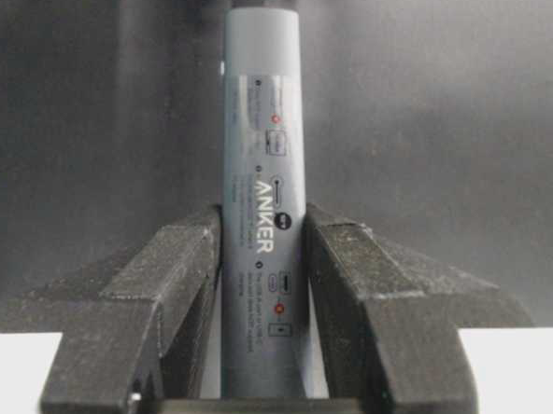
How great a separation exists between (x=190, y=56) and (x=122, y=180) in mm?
61

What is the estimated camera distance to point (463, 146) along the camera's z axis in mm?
265

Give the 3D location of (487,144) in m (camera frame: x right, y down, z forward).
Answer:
(0.094, -0.028, 0.266)

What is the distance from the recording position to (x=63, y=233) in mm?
242

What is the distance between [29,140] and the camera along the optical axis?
0.243 meters

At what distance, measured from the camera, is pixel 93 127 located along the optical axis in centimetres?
24.8

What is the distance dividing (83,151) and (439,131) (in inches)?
6.07

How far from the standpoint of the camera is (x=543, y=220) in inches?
10.45

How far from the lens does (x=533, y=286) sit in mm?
259

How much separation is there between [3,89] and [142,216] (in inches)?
3.04

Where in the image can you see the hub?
(262, 213)

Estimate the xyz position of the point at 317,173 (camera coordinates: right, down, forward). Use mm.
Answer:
(18, -14, 258)

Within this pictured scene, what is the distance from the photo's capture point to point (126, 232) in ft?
0.812

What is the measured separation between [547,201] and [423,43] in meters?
0.090

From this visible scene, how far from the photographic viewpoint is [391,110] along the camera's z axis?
26.2 centimetres
